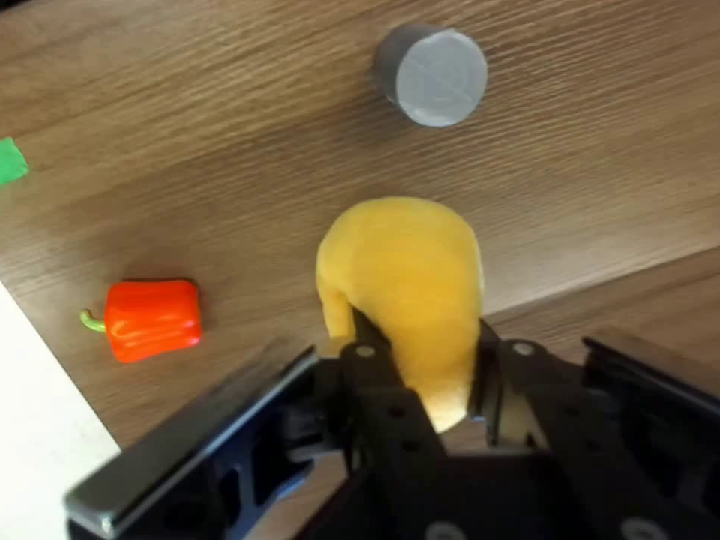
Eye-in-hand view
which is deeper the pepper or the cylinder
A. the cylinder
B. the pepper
B
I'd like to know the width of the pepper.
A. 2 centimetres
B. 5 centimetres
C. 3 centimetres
B
